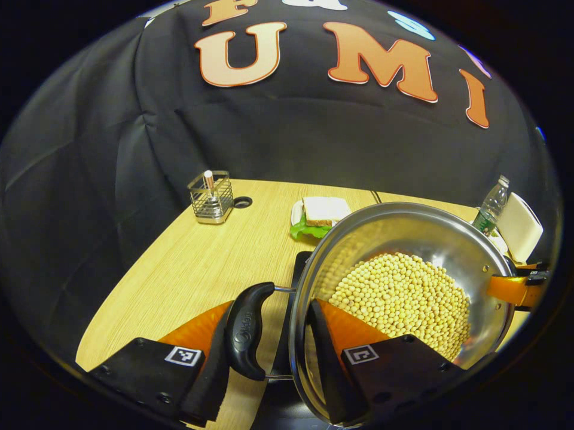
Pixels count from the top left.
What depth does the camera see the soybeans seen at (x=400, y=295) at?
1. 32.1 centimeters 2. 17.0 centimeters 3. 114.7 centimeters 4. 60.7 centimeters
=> 2. 17.0 centimeters
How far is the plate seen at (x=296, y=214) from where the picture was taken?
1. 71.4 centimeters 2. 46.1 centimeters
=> 2. 46.1 centimeters
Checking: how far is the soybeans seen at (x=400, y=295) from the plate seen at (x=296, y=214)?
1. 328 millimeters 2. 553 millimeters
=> 1. 328 millimeters
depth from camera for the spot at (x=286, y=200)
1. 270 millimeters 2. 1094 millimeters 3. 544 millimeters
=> 3. 544 millimeters
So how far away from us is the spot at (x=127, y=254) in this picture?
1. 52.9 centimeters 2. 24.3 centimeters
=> 1. 52.9 centimeters
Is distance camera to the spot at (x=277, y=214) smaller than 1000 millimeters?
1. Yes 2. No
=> 1. Yes
